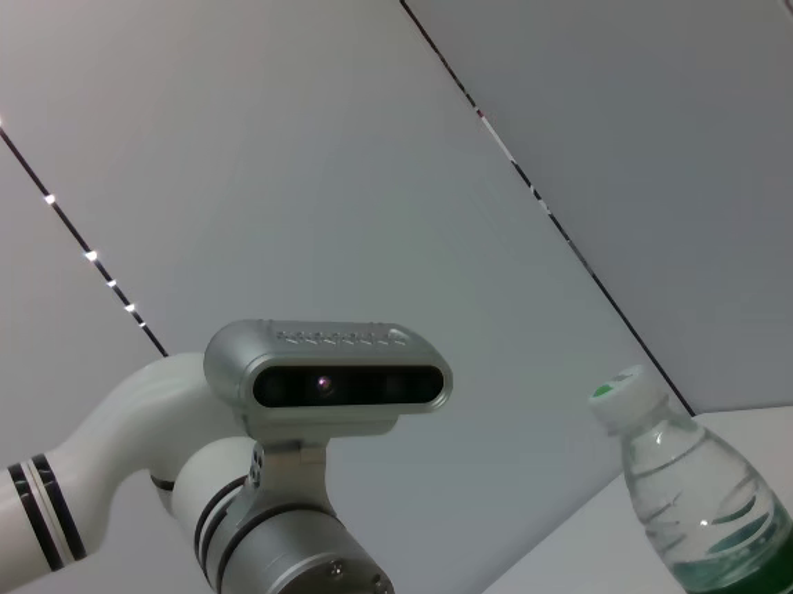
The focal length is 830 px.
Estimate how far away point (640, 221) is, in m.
0.773
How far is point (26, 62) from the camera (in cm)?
77.8
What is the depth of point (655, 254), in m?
0.784
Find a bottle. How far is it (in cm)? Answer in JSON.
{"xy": [708, 540], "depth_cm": 37.5}
